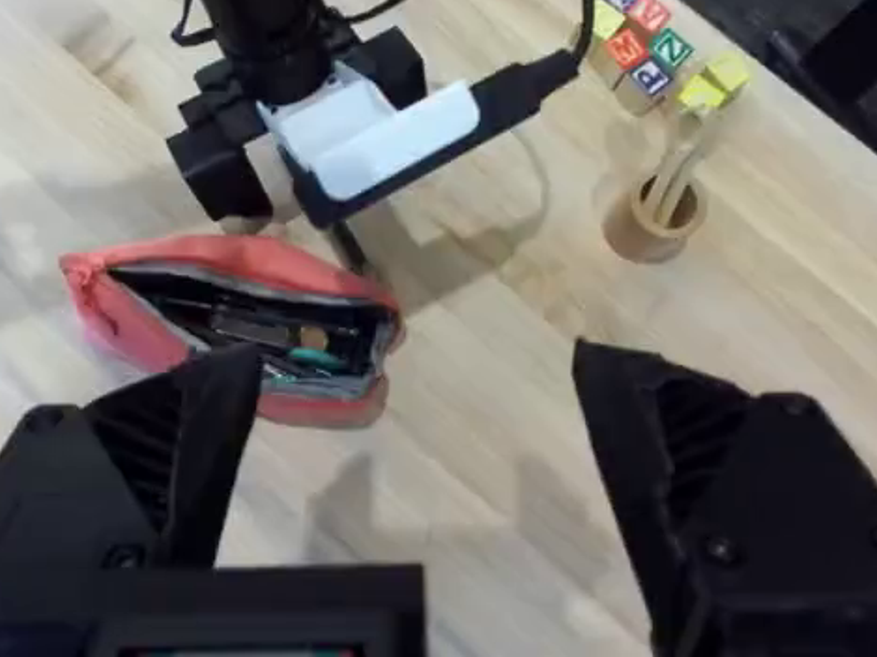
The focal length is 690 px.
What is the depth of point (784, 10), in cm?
165.8
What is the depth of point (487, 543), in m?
0.489
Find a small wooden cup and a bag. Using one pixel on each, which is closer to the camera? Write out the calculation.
Small wooden cup: at (649, 242), depth ≈ 51.1 cm
Bag: at (178, 294), depth ≈ 45.1 cm
Compare the depths: 45.1 < 51.1
Closer: bag
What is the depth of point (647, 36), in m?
0.567
